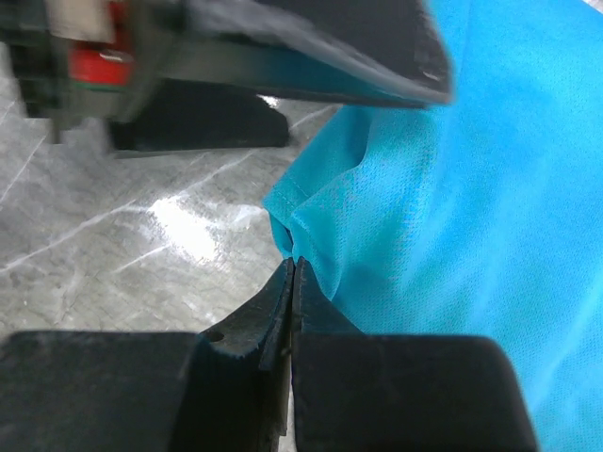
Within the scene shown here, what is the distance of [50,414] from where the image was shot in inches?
1.17

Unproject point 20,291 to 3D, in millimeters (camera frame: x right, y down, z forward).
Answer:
(-162, 38, 206)

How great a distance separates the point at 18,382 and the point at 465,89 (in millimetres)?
199

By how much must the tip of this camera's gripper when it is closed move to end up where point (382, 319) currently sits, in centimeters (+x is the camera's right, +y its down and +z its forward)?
(4.2, 2.8, 3.2)

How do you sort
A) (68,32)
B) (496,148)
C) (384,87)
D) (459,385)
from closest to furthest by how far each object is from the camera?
(459,385)
(68,32)
(384,87)
(496,148)

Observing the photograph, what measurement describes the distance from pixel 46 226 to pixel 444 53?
0.214 meters

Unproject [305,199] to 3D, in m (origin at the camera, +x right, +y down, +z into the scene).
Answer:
(-0.001, -0.011, 0.160)

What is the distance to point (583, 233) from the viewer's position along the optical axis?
7.12 inches

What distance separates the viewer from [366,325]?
0.593 ft

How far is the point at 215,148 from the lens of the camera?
0.519ft

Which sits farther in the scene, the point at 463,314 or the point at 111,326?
the point at 111,326

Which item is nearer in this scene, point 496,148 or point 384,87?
point 384,87

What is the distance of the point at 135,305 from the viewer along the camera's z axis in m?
0.207

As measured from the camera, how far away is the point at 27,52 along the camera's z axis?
0.072 meters

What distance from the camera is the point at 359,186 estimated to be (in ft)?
0.479

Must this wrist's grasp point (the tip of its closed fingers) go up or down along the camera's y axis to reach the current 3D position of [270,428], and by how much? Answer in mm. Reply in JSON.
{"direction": "down", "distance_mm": 21}

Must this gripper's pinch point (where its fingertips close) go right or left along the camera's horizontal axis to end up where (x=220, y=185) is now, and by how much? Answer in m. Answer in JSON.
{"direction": "left", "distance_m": 0.043}

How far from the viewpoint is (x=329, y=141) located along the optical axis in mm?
171

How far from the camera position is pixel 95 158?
0.653 feet

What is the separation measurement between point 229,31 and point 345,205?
10.4cm

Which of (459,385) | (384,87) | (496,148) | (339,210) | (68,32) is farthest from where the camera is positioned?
(496,148)

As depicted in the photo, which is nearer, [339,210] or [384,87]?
[384,87]

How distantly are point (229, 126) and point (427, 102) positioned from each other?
9.5 centimetres

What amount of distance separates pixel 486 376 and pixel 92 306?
0.738ft

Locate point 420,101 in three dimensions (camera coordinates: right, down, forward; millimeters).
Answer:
(27, -30, 90)

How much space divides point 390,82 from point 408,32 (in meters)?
0.018

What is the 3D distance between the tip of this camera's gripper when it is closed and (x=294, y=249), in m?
0.017
